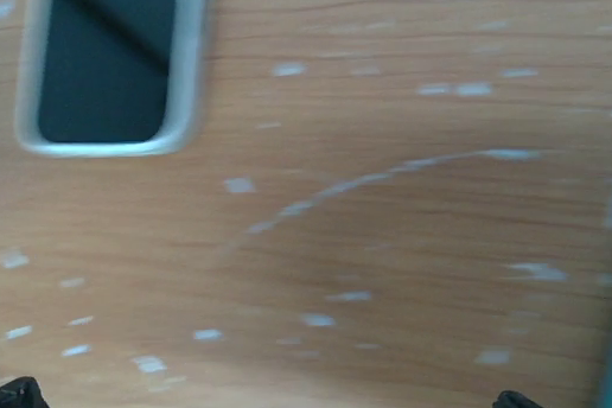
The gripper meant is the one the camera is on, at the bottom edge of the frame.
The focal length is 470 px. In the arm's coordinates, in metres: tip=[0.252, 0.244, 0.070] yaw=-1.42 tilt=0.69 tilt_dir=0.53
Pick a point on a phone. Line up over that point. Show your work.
Phone: pixel (113, 48)
Spot straight below the gripper: (324, 370)
Offset right in the picture ≈ -0.077 m
Offset up in the picture ≈ 0.123 m
Picture right, in the arm's axes = (cos(yaw), sin(yaw)) = (cos(-1.42), sin(-1.42)) = (0.150, -0.989)
Picture up, in the arm's axes = (-sin(yaw), cos(yaw)) = (0.989, 0.150)
Move = offset right · picture right + offset up · picture up = -0.077 · (0.150, -0.989) + 0.123 · (0.989, 0.150) = (0.110, 0.095) m
Goal = tip + move = (0.252, 0.244) + (0.110, 0.095) = (0.362, 0.339) m
Length of the move = √(0.110² + 0.095²) = 0.145 m
Already lined up (within 0.02 m)? 0.145 ≥ 0.02, so no
